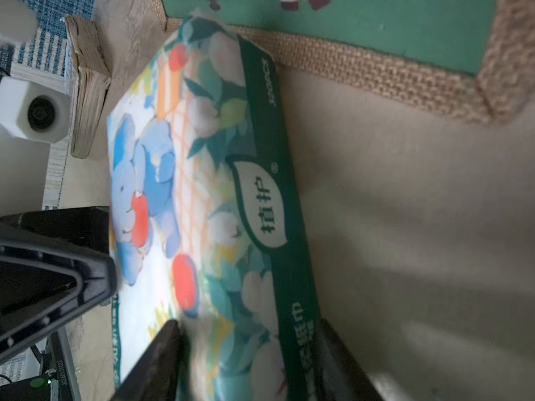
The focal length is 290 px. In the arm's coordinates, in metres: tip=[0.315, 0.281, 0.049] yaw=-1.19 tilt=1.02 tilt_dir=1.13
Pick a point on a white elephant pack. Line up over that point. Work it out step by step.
White elephant pack: pixel (211, 251)
Where the gripper would land: (249, 339)
Gap right in the picture ≈ -0.002 m
Gap up in the picture ≈ 0.027 m
Picture right, in the arm's axes = (cos(yaw), sin(yaw)) = (cos(-1.19), sin(-1.19)) = (0.372, -0.928)
Picture up, in the arm's axes = (-sin(yaw), cos(yaw)) = (0.928, 0.372)
Move = gap right · picture right + gap up · picture up = -0.002 · (0.372, -0.928) + 0.027 · (0.928, 0.372) = (0.024, 0.012) m
Target = tip + move = (0.315, 0.281) + (0.024, 0.012) = (0.339, 0.293) m
Length of the move = √(0.024² + 0.012²) = 0.027 m
Lined up to begin with (within 0.02 m)? 0.027 ≥ 0.02, so no
